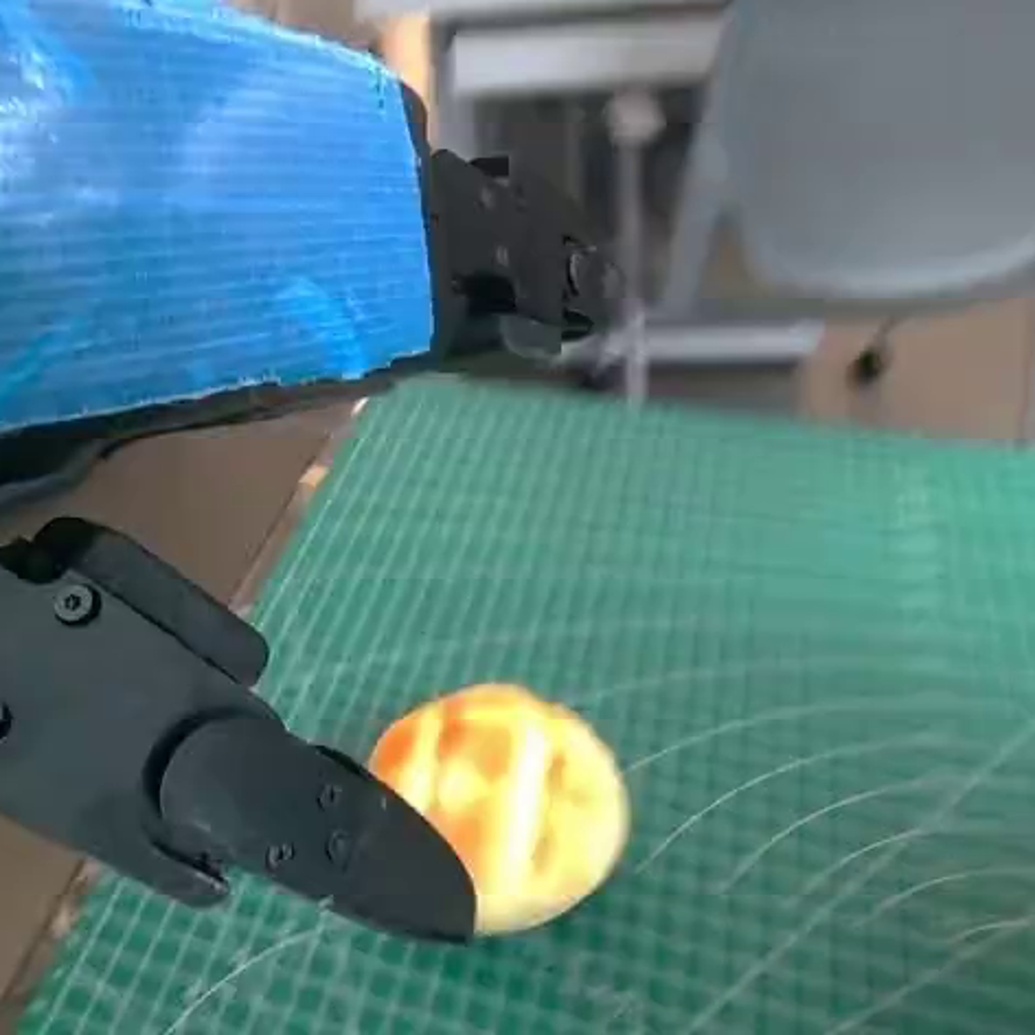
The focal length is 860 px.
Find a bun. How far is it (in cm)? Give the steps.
Location: (505, 805)
Opposite edges: (447, 696), (582, 898)
Apparent size = √((582 − 447)² + (898 − 696)²) = 243 px
True size ≈ 6.7 cm
Distance = focal length × true size ÷ apparent size = 860 × 6.7 ÷ 243 = 23.7 cm
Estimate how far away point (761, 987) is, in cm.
23.9
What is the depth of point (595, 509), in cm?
37.0
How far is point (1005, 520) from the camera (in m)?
0.346
